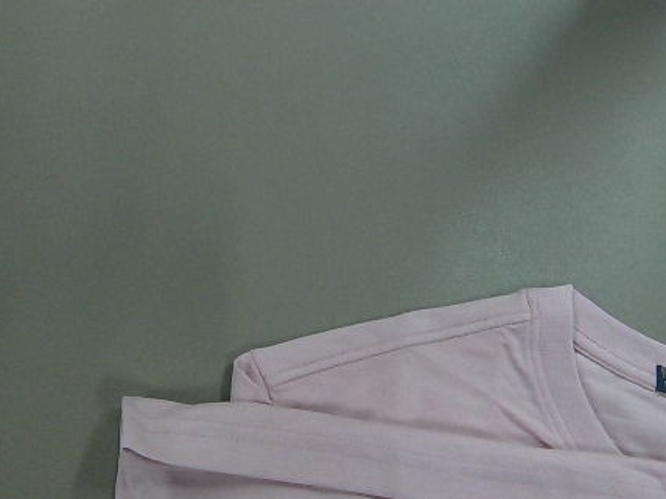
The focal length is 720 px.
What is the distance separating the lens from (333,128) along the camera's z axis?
345 mm

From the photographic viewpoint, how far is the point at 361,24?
368mm

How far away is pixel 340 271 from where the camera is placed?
323 mm

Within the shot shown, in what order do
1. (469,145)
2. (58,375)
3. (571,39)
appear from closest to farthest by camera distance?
(58,375), (469,145), (571,39)

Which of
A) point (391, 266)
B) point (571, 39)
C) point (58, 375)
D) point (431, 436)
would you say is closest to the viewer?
point (58, 375)

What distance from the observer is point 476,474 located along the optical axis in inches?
11.98

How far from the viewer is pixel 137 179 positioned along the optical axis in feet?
1.034

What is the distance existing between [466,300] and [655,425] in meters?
0.103

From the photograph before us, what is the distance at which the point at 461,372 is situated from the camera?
31.9cm

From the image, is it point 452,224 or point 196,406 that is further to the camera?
point 452,224

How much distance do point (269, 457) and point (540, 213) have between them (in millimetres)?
175

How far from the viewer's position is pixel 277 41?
353mm

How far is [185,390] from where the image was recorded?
0.957ft

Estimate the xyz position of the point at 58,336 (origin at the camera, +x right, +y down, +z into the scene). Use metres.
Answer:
(-0.110, 0.035, 0.287)

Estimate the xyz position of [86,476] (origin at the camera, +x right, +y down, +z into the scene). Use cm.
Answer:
(-9.4, 8.6, 27.3)

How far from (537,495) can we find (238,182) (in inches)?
7.36

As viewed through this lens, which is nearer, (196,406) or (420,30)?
(196,406)

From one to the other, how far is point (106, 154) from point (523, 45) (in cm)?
22.2

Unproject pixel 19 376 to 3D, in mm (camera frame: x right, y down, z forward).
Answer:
(-122, 50, 278)

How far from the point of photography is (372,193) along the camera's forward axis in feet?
1.111

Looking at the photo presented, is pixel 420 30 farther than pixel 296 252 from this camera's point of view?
Yes

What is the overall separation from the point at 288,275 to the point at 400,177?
7.4 cm

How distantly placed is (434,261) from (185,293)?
4.48 inches
